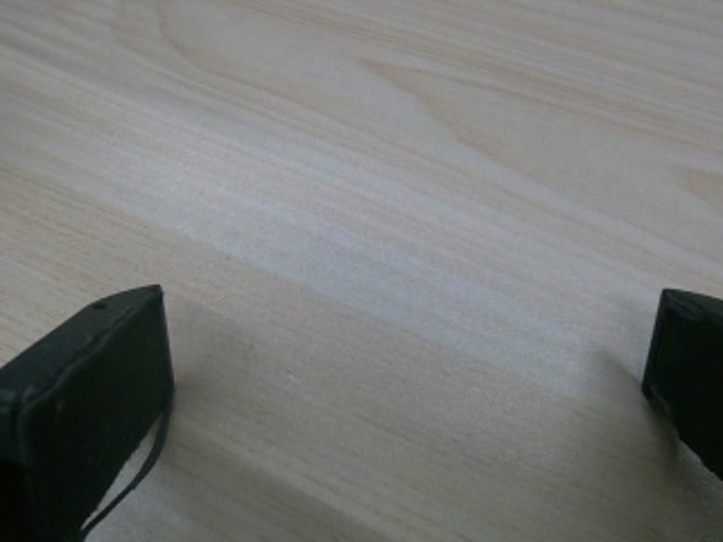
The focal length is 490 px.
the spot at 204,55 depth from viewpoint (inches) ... 6
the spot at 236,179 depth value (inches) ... 5
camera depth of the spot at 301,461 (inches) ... 4
